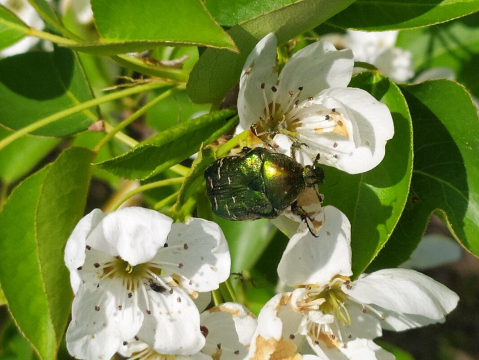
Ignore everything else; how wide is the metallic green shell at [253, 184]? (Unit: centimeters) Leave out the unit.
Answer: 1.1
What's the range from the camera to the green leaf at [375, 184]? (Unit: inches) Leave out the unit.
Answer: 5.4
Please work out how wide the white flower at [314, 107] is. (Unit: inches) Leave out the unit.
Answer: 1.0
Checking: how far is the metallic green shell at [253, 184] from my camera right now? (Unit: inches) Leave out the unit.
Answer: 5.3
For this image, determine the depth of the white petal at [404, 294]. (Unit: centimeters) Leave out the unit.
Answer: 13.1
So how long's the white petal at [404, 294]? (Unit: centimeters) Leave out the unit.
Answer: 1.7
